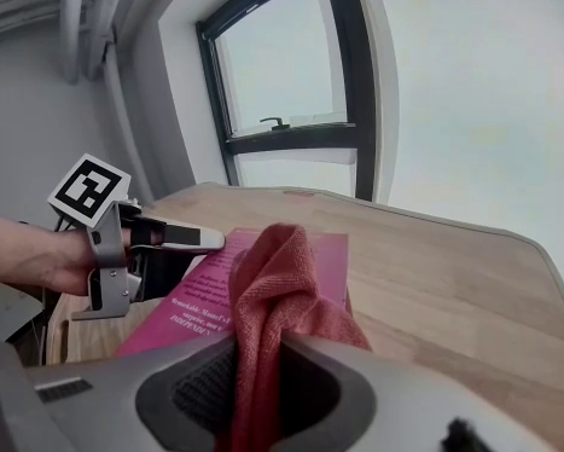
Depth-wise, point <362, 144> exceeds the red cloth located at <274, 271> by 58.1 cm.
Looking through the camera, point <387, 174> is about 74.0 cm away.
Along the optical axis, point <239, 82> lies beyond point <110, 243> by 85.0 cm.
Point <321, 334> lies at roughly 9.8 cm from the camera.
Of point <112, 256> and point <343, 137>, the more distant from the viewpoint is point <343, 137>.
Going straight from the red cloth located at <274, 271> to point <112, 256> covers 14.5 cm.
